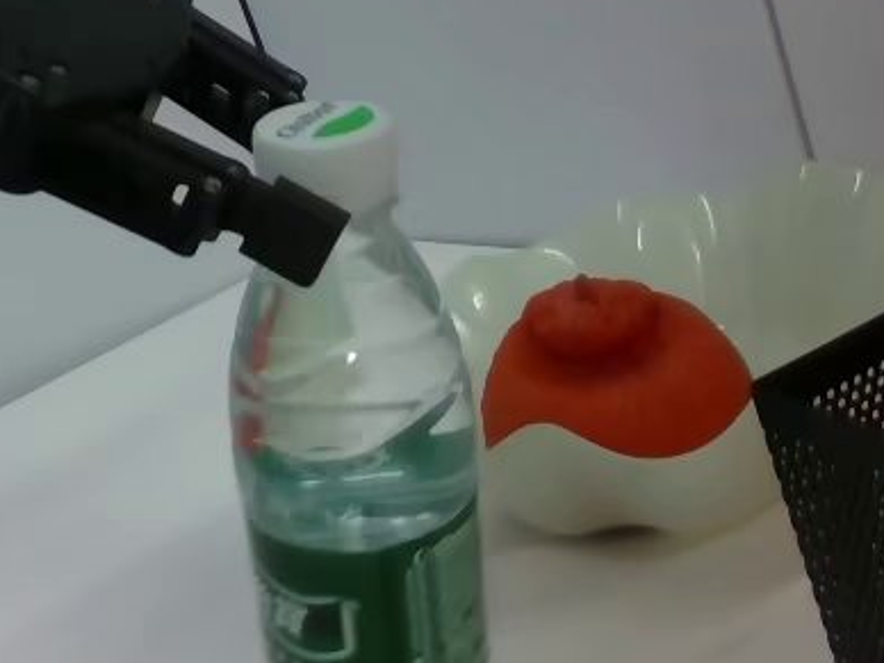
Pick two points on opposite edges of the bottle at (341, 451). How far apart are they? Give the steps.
Actual size: about 6.0 cm
Opposite edges: (235, 460), (474, 440)
Size in pixels = sqrt((474 - 235)^2 + (460 - 440)^2) = 240 px
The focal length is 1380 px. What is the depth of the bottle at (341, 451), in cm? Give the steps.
Depth = focal length * actual size / size in pixels = 1380 * 6.0 / 240 = 34.5 cm
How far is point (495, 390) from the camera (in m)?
0.46
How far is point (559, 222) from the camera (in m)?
0.72
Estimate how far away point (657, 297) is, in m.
0.46
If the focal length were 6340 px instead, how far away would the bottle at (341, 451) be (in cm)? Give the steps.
Depth = focal length * actual size / size in pixels = 6340 * 6.0 / 240 = 158.5 cm
